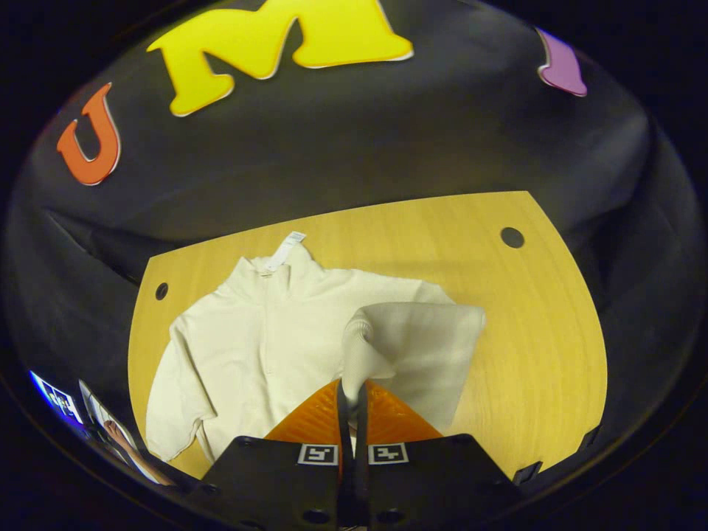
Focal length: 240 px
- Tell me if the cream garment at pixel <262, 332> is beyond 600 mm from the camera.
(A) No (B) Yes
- A
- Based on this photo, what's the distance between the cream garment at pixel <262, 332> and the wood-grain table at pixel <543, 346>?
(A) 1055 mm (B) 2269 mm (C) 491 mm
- C
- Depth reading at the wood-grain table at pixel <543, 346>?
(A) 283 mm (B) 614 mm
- A
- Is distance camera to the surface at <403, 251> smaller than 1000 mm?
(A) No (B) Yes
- B
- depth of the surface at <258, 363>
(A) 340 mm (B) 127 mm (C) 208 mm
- A
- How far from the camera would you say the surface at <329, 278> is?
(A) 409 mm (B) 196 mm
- A
